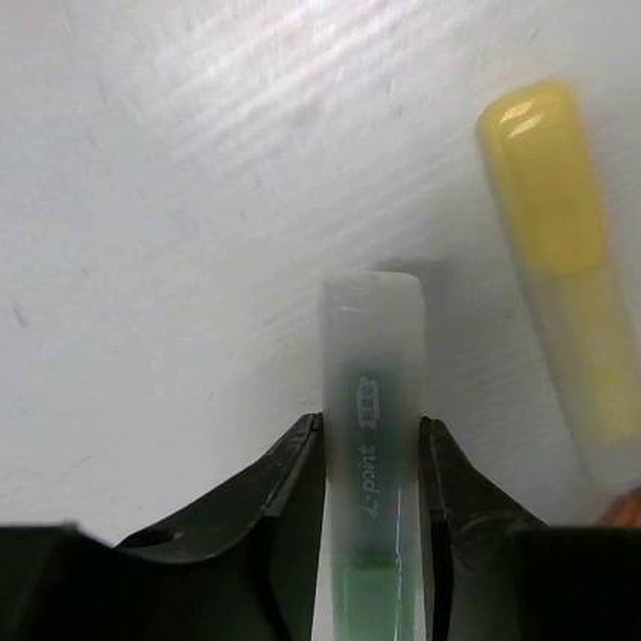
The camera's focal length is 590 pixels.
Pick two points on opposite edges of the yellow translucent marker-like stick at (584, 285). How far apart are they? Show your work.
Real span ≈ 2.3 cm
Opposite edges: (531, 301), (615, 277)
Apparent span = sqrt((615 - 531)^2 + (301 - 277)^2) = 87 px
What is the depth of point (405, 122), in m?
0.151
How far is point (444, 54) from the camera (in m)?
0.145
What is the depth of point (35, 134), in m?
0.153
